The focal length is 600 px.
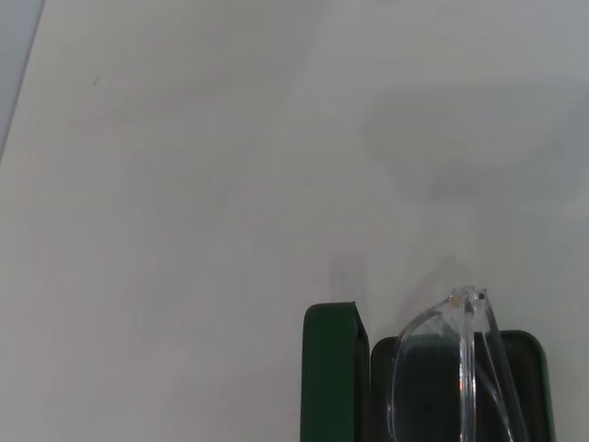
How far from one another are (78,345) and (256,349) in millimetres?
116

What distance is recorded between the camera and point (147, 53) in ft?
1.32

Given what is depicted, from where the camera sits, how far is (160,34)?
403 mm

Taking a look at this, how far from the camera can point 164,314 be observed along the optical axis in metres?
0.32

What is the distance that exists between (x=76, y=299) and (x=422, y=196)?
20.8cm

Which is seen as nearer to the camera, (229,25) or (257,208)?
(257,208)

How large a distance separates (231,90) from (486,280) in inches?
7.34

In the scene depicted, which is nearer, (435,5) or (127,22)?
(435,5)

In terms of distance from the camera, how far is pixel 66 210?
1.257 ft

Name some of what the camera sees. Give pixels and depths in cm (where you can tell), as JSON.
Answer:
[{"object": "glasses", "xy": [465, 371]}, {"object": "case", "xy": [334, 381], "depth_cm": 19.5}]

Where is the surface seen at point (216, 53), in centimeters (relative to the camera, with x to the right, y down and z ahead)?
(-4.8, -10.3, 37.1)

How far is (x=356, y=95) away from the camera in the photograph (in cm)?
31.2

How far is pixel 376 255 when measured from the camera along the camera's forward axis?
0.28 meters

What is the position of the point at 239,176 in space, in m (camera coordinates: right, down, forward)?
(-0.030, -0.024, 0.329)

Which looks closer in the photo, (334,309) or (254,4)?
(334,309)

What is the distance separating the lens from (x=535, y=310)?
23.7cm

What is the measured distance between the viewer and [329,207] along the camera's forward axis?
29.6 centimetres

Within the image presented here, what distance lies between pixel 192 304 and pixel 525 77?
19.4 centimetres
